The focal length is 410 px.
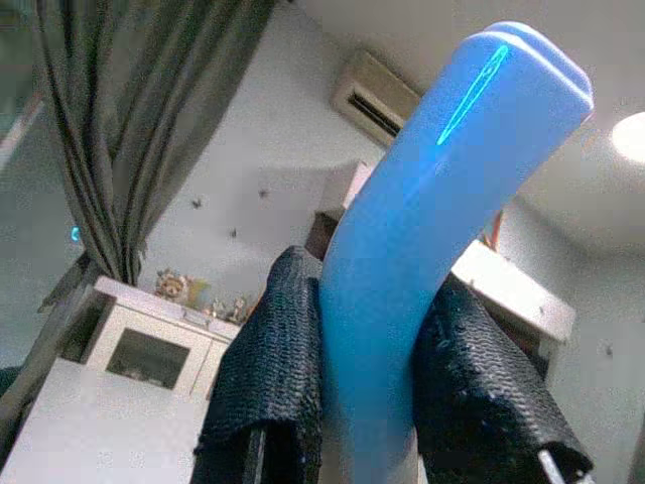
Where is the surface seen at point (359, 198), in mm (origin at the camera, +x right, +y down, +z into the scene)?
(7, -8, 79)

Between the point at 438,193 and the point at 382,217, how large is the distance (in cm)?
1.0

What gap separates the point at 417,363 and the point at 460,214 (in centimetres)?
2.7

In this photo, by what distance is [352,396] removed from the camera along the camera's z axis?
0.07 m

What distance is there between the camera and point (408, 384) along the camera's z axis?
0.239ft

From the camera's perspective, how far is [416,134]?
2.81 inches

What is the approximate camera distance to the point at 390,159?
75mm

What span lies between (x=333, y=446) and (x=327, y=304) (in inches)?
0.96

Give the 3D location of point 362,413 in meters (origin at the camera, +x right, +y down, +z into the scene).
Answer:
(0.007, 0.031, 0.073)

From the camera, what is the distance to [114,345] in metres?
1.08

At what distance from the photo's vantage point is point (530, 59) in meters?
0.06

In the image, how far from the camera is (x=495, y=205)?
0.07m

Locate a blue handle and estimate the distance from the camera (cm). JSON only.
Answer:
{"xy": [432, 232], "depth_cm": 6.7}

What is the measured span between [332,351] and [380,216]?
0.080 feet

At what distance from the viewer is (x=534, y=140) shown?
6.8cm
